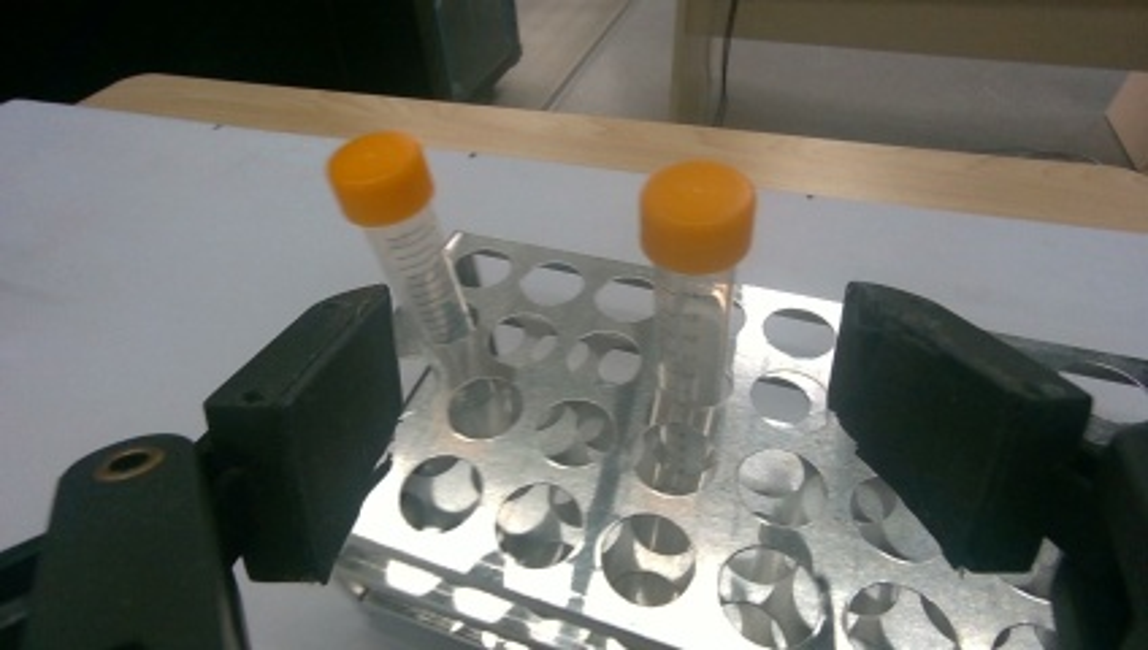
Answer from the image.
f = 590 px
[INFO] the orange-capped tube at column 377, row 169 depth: 12.2 cm
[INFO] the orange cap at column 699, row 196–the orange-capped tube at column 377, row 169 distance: 6.6 cm
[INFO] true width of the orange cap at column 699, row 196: 1.9 cm
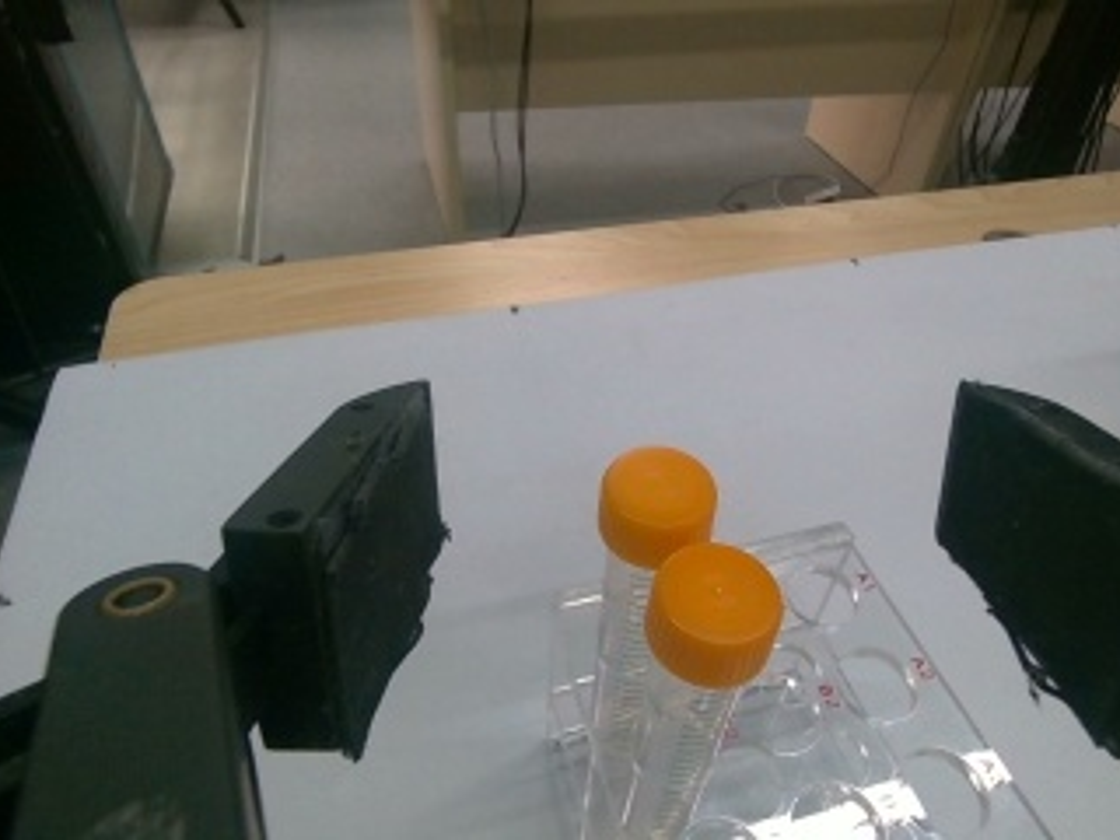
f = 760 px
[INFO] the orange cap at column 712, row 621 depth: 11.4 cm
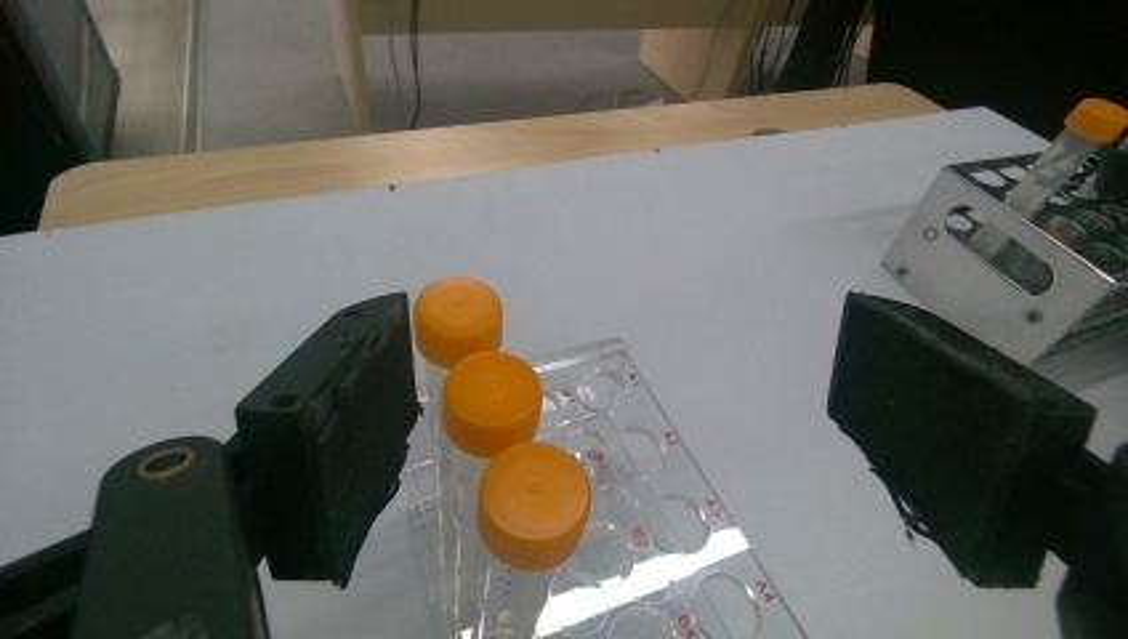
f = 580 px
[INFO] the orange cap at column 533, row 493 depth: 10.4 cm
